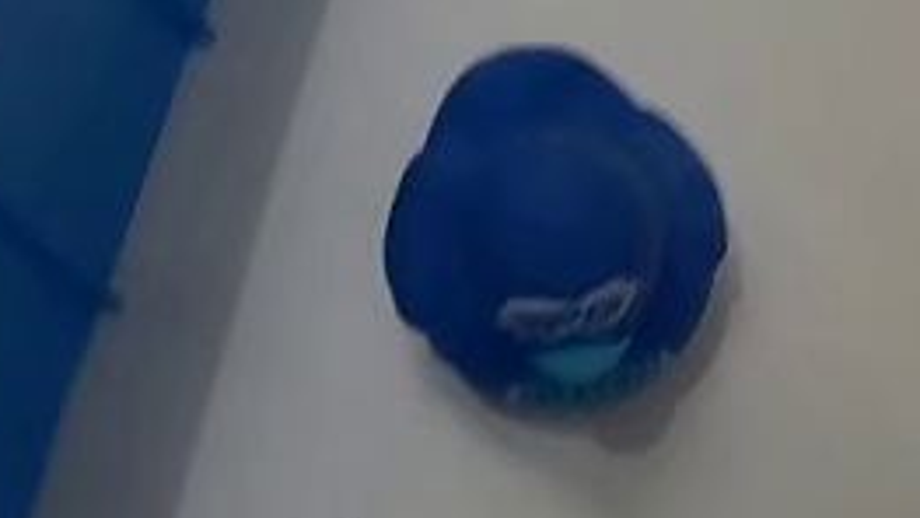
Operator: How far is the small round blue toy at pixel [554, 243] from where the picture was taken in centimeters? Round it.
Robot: 17 centimeters.
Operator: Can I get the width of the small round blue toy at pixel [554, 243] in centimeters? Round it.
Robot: 5 centimeters.
